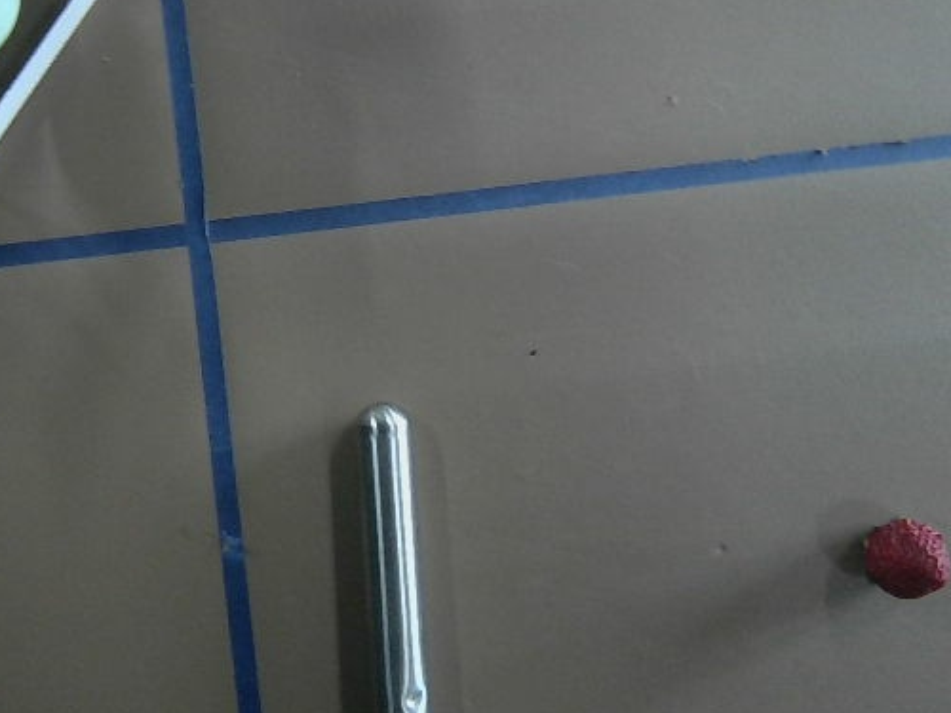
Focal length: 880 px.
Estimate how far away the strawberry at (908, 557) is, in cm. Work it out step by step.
Actual size ≈ 3.0 cm
Opposite edges: (908, 520), (908, 597)
Apparent size = 597 - 520 = 77 px
Distance = focal length × actual size / apparent size = 880 × 3.0 / 77 = 34.3 cm
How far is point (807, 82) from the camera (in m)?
0.371
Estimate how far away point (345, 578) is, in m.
0.373
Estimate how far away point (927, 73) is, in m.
0.371
